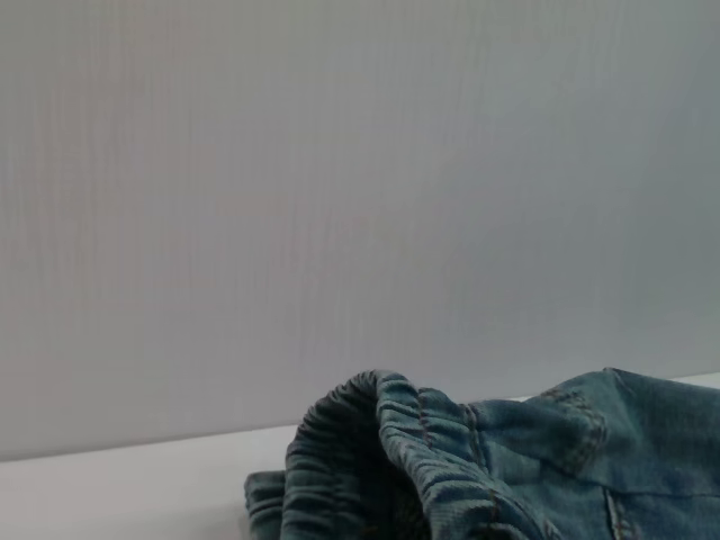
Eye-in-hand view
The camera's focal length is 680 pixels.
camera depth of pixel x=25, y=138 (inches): 11
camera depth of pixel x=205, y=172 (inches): 12
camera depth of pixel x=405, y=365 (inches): 14
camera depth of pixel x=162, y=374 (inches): 13
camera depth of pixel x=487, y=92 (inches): 13
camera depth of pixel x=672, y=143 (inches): 15
